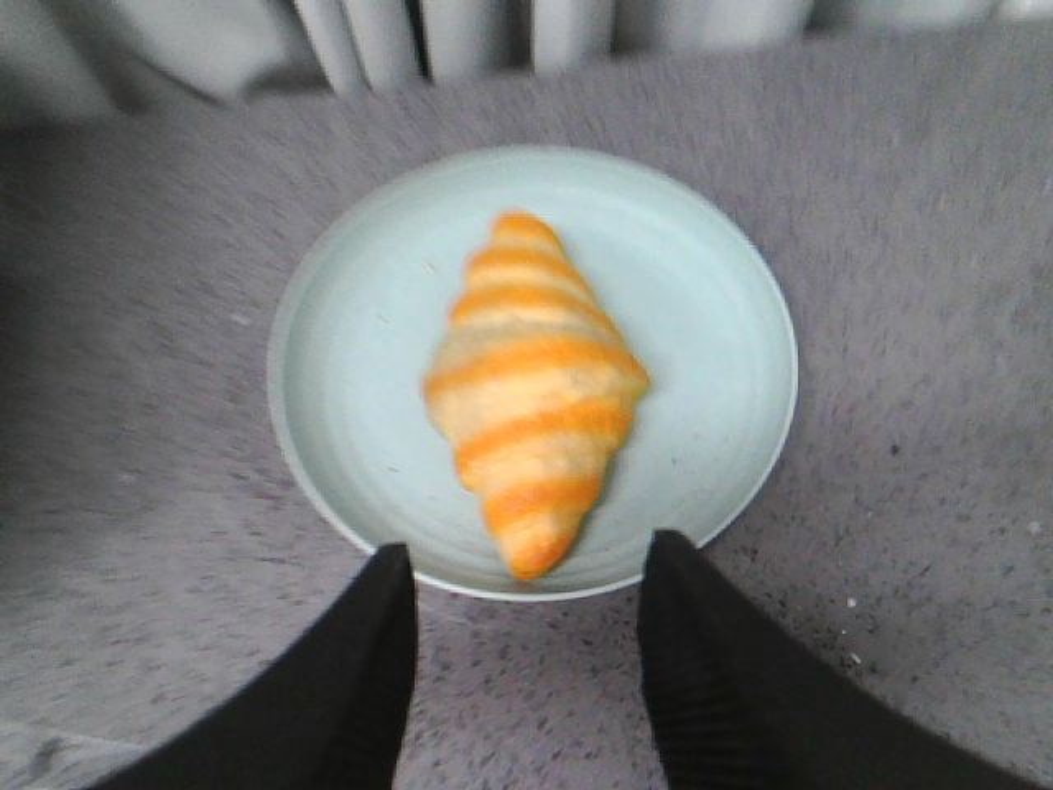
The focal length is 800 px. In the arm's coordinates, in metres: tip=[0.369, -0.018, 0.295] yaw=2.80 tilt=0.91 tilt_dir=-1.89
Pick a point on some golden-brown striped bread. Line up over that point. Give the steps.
Golden-brown striped bread: at (535, 382)
Going straight down, the gripper lands at: (556, 755)
Offset right in the image ≈ -0.003 m
Offset up in the image ≈ 0.115 m
Image right, in the arm's axes = (cos(yaw), sin(yaw)) = (cos(2.80), sin(2.80)) = (-0.942, 0.335)
Image up, in the arm's axes = (-sin(yaw), cos(yaw)) = (-0.335, -0.942)
Move = offset right × image right + offset up × image up = -0.003 × (-0.942, 0.335) + 0.115 × (-0.335, -0.942) = (-0.036, -0.109) m
Target = tip + move = (0.369, -0.018) + (-0.036, -0.109) = (0.333, -0.127) m
Distance to move = √((-0.036)² + (-0.109)²) = 0.115 m
Lined up before moving (within 0.02 m)? 0.115 ≥ 0.02, so no
